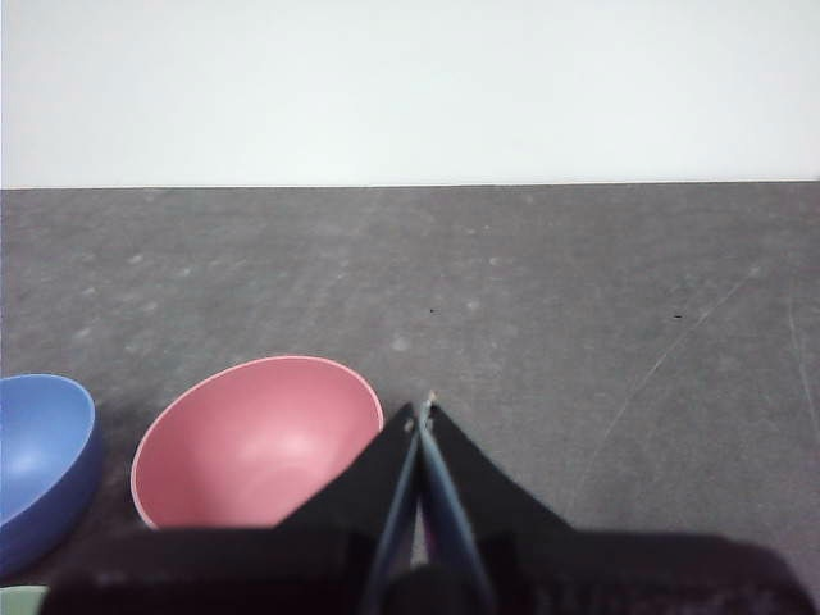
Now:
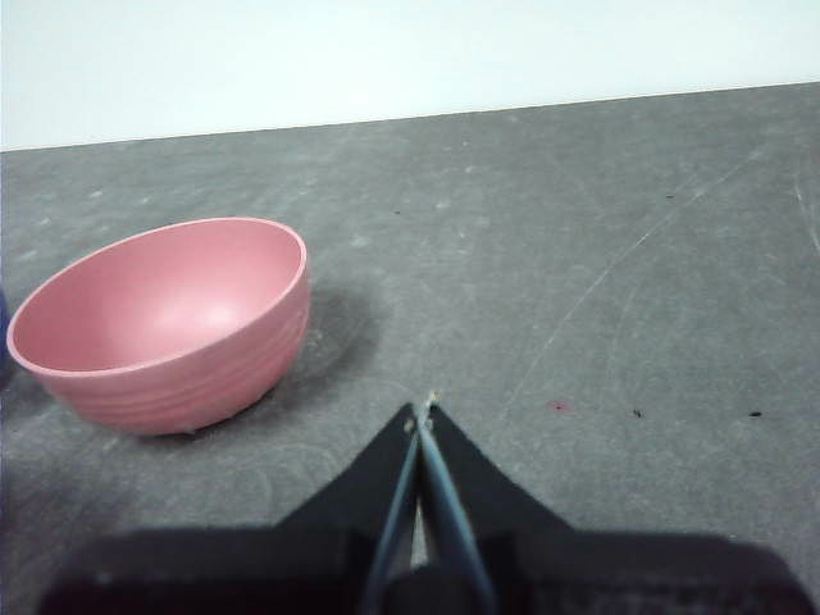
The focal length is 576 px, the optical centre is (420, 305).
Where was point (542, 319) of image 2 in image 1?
[573, 454]
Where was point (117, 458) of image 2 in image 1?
hidden
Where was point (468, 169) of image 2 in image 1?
[492, 261]
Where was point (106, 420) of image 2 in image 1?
hidden
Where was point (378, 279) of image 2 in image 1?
[422, 393]
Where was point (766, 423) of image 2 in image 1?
hidden
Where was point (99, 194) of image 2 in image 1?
[139, 258]
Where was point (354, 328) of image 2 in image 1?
hidden
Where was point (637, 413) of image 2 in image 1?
hidden
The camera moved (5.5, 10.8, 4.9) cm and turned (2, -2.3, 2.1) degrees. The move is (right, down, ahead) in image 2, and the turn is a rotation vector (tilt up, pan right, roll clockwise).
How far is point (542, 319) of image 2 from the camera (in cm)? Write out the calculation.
In image 1: (573, 454)
Lens distortion: small
Without the rotation = (573, 454) rotated by (-2, 2.3, -2.1) degrees = (606, 471)
Shift in y = 471 - 319 = 152 px
Pixels from centre = 471 - 305 = 166 px
Depth = (focal length × move down - pixels from centre × move ahead) / shift = (576 × 10.8 - 166 × 4.9) / 152 = (6220.8 - 813.4) / 152 = 5407.4 / 152 = 35.6 cm
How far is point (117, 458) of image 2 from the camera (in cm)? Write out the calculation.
In image 1: hidden, so can't triangulate
Depth ≈ 30.5 cm
